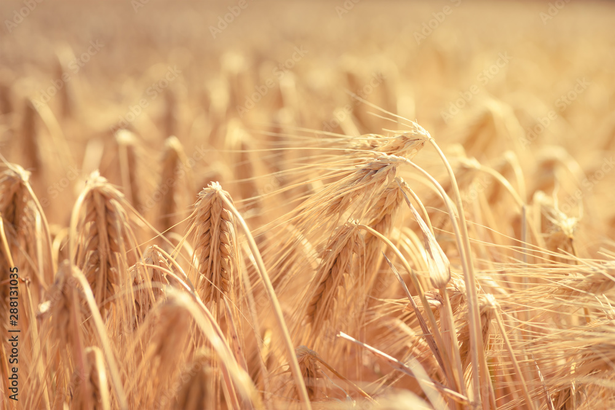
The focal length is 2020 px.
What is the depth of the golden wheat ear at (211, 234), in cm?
108.4
